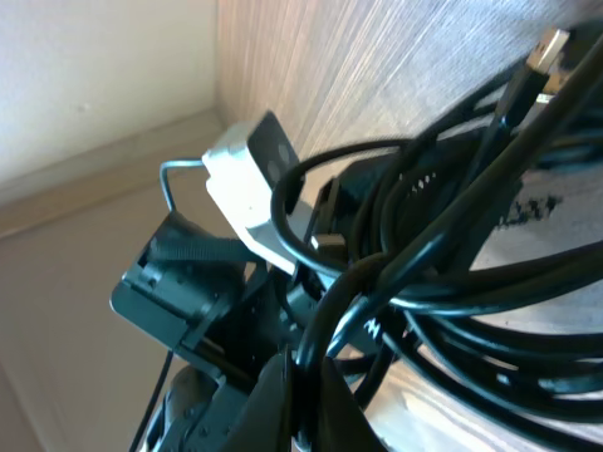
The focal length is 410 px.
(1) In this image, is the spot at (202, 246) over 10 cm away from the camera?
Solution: Yes.
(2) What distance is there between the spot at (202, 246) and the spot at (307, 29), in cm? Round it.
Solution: I'd say 24 cm.
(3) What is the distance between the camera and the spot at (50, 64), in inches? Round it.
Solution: Roughly 22 in.
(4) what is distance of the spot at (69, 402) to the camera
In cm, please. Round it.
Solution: 75 cm.
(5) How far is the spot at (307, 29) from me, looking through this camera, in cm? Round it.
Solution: Depth: 38 cm.
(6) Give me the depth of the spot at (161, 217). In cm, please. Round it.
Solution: Somewhere near 84 cm.
